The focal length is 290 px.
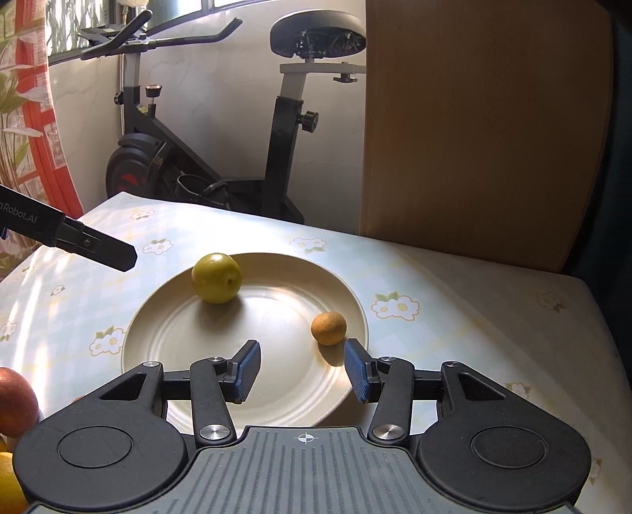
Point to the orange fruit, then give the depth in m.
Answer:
[329,327], 0.216 m

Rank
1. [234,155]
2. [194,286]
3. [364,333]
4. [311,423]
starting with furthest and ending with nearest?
[234,155]
[194,286]
[364,333]
[311,423]

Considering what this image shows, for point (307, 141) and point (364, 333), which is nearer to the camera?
point (364, 333)

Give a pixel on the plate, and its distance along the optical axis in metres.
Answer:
(198, 348), 0.231 metres

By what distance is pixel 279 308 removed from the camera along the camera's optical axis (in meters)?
0.264

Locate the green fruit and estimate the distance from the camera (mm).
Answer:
(216, 278), 246 mm

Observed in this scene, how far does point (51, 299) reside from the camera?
0.286 meters

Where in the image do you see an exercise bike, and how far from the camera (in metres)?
[187,154], 0.791 metres

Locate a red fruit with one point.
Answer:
[16, 401]

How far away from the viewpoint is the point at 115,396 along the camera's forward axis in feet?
0.229

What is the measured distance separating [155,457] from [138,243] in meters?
0.396

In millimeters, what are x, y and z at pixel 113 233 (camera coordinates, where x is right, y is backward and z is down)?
(-307, -404, -70)

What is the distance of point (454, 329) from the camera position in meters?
0.239

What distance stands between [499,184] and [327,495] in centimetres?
36.1

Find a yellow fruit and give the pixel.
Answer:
(8,486)

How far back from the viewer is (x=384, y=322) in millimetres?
251

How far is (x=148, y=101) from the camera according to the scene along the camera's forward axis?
763 mm

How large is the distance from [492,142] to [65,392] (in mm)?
503

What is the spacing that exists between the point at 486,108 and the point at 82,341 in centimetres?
49.2

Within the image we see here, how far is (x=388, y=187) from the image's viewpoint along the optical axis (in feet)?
1.126

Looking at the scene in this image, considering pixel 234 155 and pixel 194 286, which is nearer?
pixel 194 286

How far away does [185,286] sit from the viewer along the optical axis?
270 mm

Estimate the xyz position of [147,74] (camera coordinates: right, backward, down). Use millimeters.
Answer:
(-667, -919, -866)
